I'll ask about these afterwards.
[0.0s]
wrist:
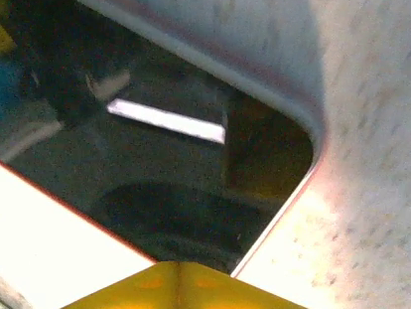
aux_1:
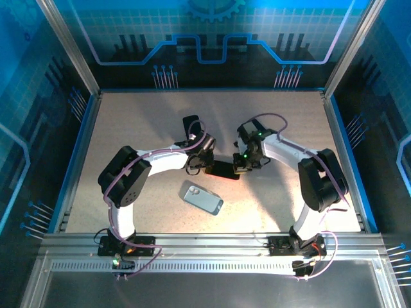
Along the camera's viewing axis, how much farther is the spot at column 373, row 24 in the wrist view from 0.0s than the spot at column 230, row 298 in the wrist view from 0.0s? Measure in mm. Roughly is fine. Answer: 24 millimeters.
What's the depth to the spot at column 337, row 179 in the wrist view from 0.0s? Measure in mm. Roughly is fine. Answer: 117 millimeters.
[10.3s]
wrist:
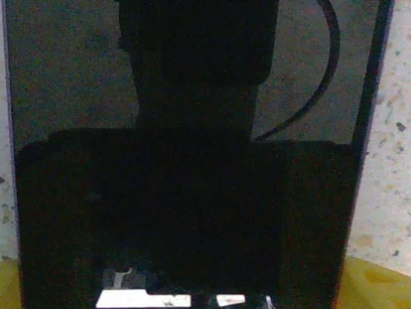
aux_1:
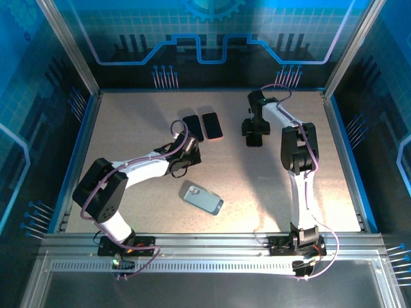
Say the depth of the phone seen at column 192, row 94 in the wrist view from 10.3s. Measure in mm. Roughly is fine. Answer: 73 millimeters.
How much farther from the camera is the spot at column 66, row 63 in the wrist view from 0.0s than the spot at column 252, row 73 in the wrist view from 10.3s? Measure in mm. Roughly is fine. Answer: 46 millimeters.
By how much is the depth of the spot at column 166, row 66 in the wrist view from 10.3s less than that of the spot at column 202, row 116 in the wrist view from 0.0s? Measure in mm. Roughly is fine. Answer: 45 millimeters.
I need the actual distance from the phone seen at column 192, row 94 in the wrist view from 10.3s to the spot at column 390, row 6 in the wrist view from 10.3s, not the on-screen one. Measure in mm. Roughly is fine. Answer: 40 millimeters.
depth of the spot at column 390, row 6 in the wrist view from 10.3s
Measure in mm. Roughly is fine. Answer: 73 millimeters.
